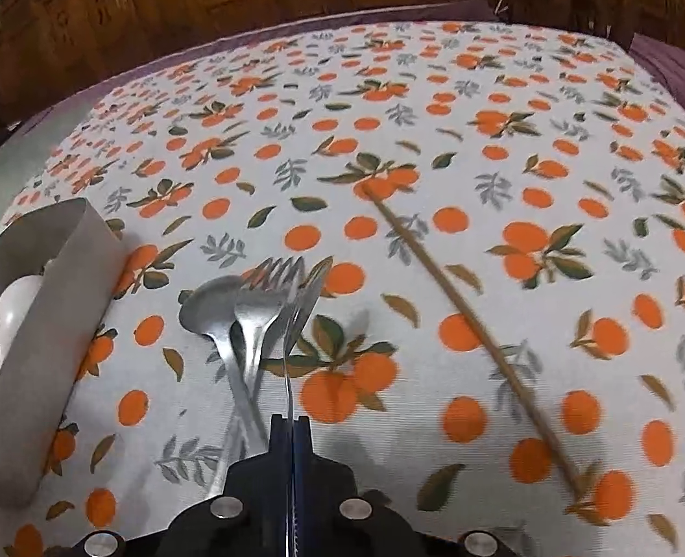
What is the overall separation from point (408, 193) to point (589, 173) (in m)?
0.136

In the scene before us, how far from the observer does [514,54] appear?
382 millimetres

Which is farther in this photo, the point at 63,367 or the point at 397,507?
the point at 63,367

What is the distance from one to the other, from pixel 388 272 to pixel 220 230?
0.388ft

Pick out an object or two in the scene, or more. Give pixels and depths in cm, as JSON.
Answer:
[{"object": "metal fork", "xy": [290, 323], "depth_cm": 19.9}]

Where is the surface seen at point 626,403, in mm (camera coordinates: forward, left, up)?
(142, -133, -50)

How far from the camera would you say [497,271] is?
19.9 cm

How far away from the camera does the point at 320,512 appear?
0.247 feet

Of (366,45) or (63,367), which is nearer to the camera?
(63,367)

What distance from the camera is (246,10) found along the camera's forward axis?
1021 mm

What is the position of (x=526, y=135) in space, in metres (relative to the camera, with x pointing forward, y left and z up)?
(0.273, -0.144, 0.113)

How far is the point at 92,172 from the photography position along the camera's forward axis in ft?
1.247

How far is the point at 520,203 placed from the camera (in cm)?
22.6

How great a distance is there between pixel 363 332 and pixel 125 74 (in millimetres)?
1414

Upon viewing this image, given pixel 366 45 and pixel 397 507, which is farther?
pixel 366 45

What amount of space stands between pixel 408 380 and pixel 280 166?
19.3cm

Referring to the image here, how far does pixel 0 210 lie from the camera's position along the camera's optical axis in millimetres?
426

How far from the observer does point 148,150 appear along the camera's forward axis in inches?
14.50
